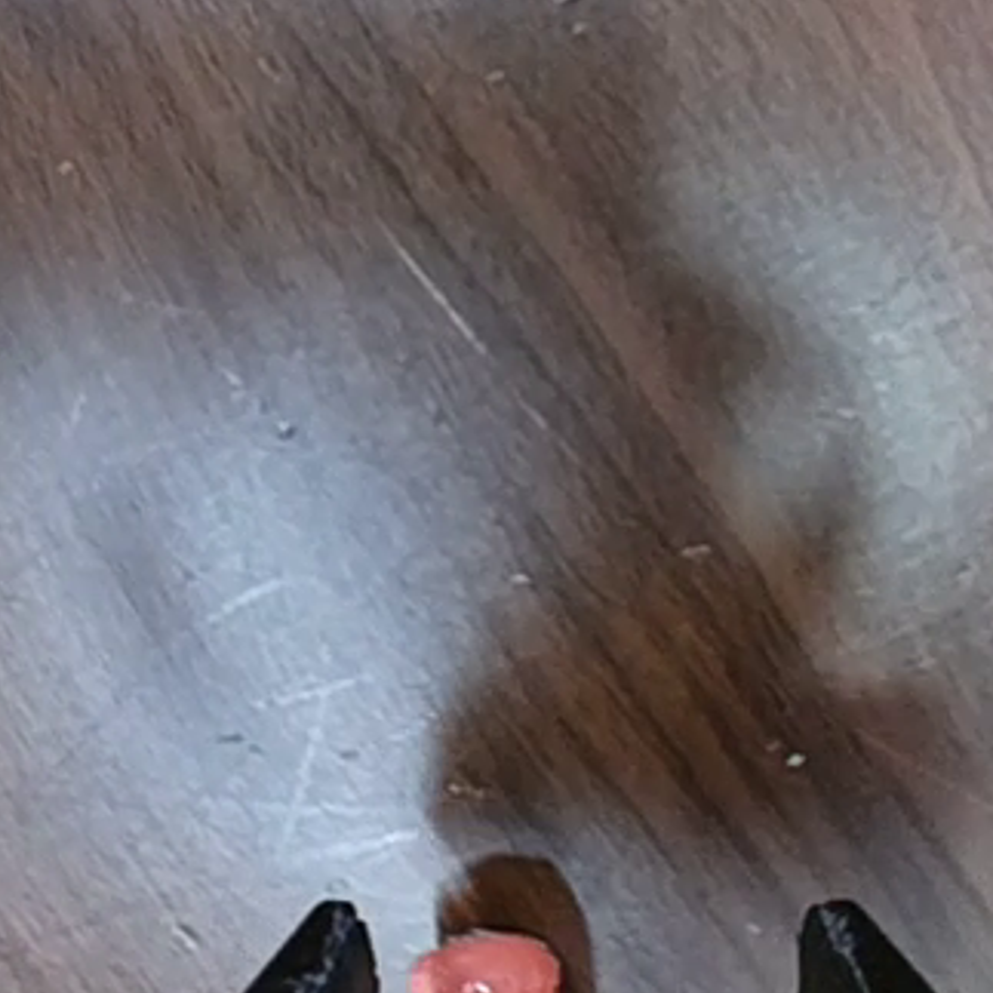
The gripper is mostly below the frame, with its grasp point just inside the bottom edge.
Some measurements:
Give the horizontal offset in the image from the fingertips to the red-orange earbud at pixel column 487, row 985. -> left 1.1 centimeters
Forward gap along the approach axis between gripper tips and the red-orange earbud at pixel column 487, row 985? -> ~0.5 centimeters
